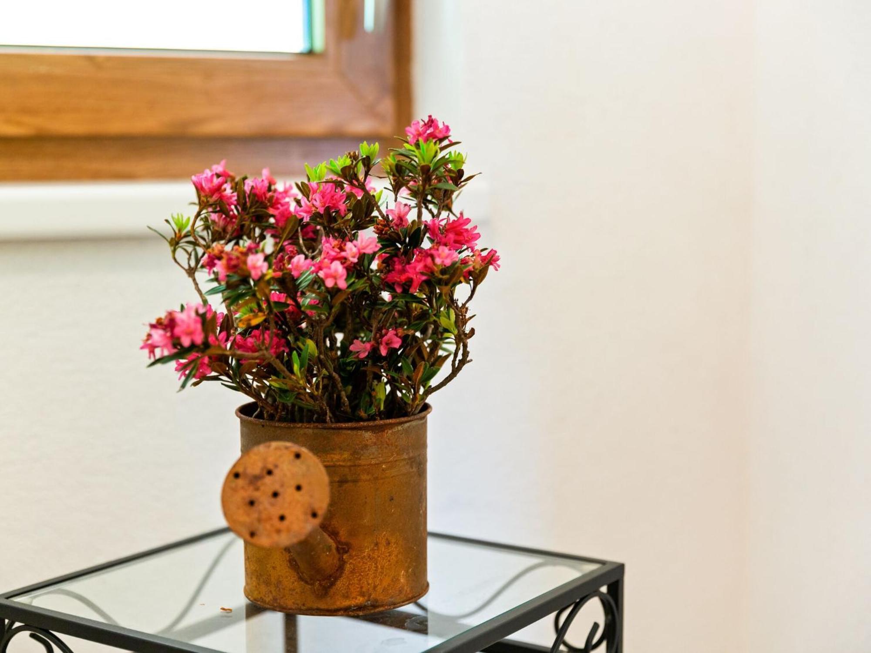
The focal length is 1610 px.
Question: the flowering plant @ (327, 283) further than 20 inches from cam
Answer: yes

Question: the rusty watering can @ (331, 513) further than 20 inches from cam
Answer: yes

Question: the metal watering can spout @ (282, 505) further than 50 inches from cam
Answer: no

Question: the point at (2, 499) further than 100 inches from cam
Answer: no

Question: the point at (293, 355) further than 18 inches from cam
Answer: yes

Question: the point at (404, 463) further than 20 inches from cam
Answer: yes

